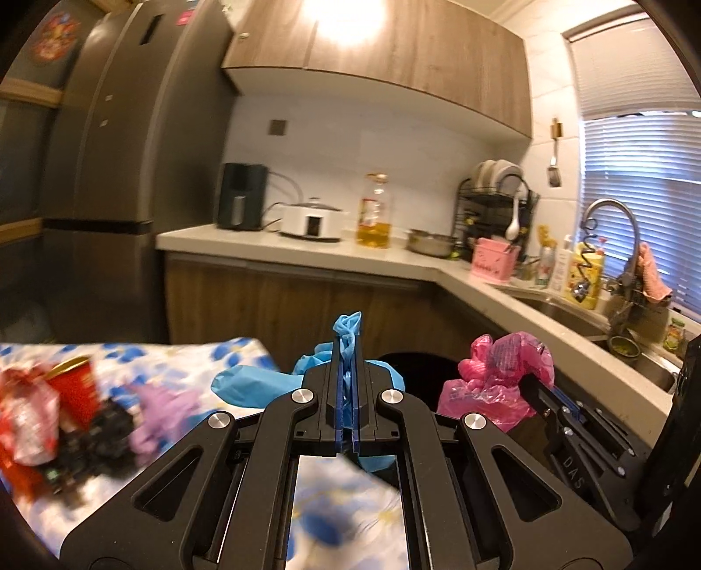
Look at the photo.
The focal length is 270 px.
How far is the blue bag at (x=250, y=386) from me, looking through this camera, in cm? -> 11.2 cm
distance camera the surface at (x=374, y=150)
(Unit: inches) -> 51.0 in
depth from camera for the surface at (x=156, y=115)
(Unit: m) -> 0.538 m
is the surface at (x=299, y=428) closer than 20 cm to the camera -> yes
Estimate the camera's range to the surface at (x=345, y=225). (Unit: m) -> 1.363 m
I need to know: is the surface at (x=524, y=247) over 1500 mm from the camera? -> no
